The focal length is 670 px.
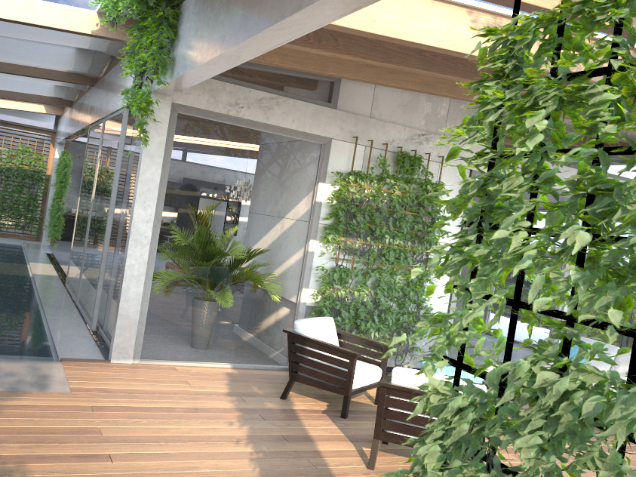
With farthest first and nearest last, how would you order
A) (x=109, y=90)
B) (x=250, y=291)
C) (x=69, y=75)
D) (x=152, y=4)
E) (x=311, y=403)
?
(x=69, y=75)
(x=109, y=90)
(x=250, y=291)
(x=311, y=403)
(x=152, y=4)

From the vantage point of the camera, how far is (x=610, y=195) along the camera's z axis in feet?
5.20

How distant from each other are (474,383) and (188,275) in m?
5.32

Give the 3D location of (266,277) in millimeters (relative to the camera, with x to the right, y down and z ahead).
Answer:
(-563, 427, 7372)

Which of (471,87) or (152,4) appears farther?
(152,4)

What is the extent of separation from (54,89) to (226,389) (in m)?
9.99

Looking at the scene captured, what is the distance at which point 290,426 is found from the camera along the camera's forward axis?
5.52 m

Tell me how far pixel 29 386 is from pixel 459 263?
4.65 metres

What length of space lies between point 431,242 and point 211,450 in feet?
13.8

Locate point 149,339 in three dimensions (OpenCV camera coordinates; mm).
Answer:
(-1725, 1029, 6885)

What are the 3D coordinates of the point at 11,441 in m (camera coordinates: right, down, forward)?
(-1.96, 1.30, 4.34)

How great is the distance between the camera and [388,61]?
6.16 metres

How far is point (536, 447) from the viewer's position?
1.61 metres

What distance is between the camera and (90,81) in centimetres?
1155

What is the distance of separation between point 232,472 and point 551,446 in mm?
3131

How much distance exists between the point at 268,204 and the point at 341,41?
6.86 feet

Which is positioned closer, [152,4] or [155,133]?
[152,4]

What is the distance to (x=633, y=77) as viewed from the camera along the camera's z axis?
5.10ft

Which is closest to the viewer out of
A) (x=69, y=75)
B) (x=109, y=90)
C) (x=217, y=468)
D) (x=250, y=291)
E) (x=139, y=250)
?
(x=217, y=468)

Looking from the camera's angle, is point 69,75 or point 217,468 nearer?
point 217,468

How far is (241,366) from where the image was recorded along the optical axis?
7296 mm

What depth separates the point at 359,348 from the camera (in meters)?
6.76

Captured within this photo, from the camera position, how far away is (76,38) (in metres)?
8.36
